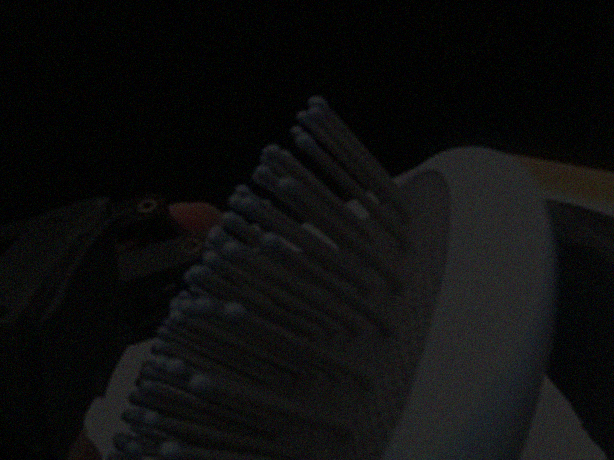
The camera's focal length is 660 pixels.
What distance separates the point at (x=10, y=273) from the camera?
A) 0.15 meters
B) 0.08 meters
B)
